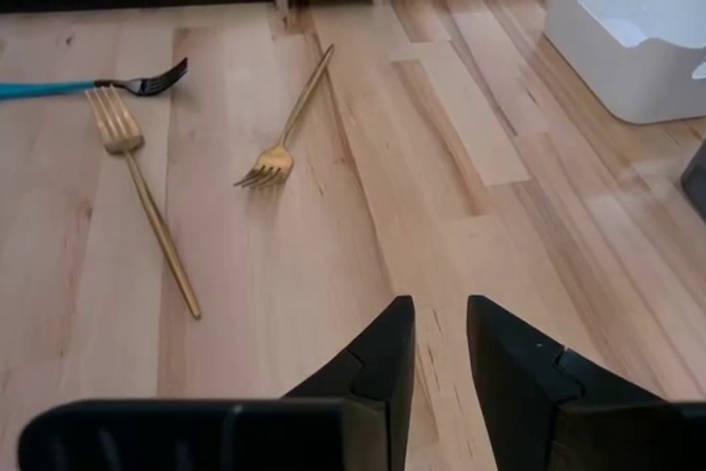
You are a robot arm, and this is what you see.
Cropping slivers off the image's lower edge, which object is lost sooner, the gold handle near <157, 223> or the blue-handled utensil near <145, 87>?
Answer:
the gold handle
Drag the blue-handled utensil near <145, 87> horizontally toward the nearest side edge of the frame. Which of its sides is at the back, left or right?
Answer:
right
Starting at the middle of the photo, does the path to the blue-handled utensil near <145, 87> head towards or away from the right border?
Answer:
away from
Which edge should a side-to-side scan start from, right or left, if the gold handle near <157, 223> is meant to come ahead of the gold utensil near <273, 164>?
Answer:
left
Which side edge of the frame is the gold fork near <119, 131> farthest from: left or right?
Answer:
right
